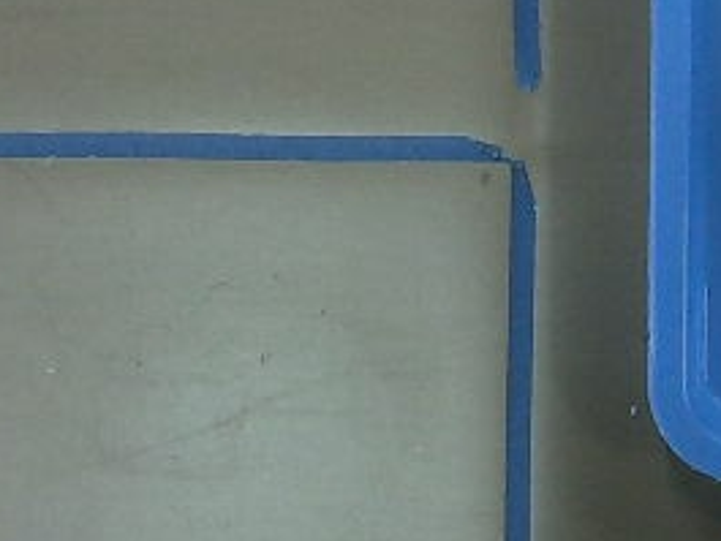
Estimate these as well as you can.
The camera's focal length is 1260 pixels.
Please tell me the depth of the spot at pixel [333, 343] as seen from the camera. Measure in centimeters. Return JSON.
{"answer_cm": 50.9}
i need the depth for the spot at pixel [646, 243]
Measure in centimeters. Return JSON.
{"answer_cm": 48.9}
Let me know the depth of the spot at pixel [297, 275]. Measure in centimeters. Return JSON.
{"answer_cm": 50.9}
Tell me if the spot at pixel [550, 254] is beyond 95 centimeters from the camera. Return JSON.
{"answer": false}
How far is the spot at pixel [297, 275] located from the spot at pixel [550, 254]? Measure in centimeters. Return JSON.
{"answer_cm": 10.1}
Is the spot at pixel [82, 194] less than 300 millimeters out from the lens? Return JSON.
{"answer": false}
